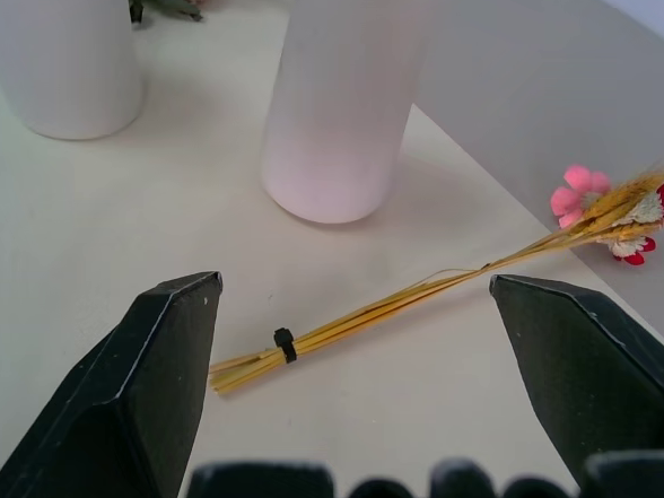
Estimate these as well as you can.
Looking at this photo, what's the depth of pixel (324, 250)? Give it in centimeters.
25.8 centimeters, roughly.
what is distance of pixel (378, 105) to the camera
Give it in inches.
The camera is 8.0 inches from pixel (378, 105).
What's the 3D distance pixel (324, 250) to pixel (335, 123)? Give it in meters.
I'd say 0.079 meters.
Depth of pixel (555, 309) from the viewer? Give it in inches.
I'd estimate 3.1 inches.
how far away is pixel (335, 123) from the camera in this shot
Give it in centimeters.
That's 20.6 centimeters.
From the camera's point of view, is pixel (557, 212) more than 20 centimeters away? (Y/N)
Y
